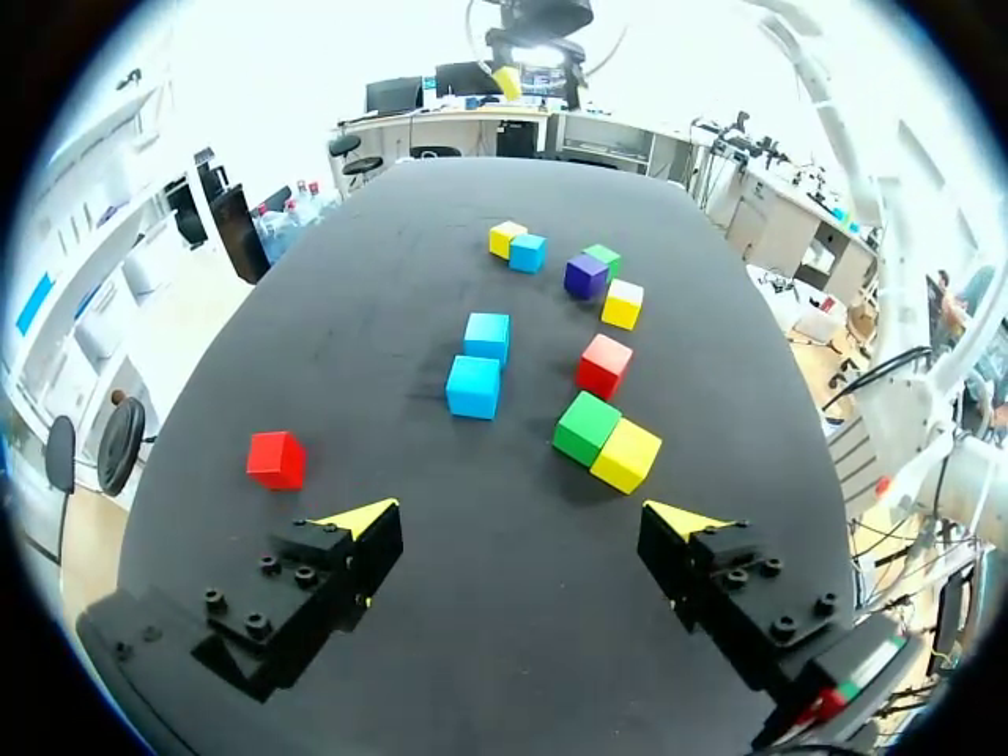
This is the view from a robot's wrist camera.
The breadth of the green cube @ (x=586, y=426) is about 1.2in.
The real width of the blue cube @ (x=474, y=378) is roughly 1.3in.
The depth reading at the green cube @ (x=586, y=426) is 7.7in.
